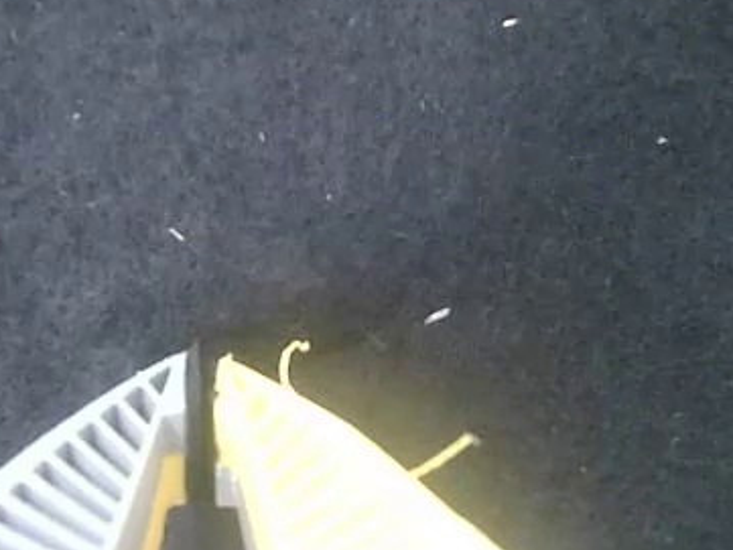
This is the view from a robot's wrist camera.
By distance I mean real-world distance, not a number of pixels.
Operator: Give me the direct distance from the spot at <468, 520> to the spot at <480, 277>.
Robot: 35 millimetres
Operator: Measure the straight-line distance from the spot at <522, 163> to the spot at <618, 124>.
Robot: 16 millimetres
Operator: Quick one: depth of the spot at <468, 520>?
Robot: 136 millimetres
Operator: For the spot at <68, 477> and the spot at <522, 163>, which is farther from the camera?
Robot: the spot at <522, 163>
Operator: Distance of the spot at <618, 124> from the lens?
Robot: 142 millimetres
